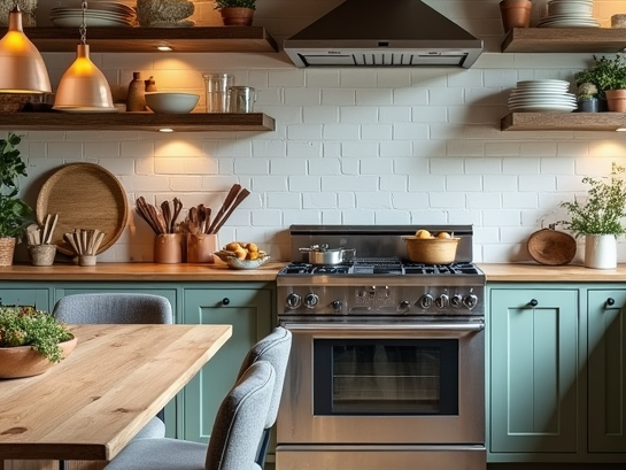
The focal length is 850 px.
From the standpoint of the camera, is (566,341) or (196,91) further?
(196,91)

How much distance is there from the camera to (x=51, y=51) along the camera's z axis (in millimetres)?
4520

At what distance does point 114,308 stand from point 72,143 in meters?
1.54

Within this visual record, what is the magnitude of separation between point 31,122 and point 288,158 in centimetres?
127

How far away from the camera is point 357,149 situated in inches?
174

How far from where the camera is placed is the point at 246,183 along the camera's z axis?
14.7ft

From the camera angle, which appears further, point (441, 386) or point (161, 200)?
point (161, 200)

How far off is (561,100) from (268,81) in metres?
1.52

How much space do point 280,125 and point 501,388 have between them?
5.72ft

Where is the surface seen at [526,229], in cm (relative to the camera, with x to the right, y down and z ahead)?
(112, -3, 435)

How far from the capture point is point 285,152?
175 inches

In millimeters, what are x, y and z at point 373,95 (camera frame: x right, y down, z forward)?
(319, -729, 4387)

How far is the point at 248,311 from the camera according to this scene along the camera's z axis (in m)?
3.95

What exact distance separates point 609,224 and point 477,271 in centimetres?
76

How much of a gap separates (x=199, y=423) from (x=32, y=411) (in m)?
2.07

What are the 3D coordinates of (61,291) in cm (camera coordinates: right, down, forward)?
(-114, 25, 404)

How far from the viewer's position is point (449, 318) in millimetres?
3783

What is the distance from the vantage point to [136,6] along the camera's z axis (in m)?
4.38

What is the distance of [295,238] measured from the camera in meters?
4.41

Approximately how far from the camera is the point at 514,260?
436cm
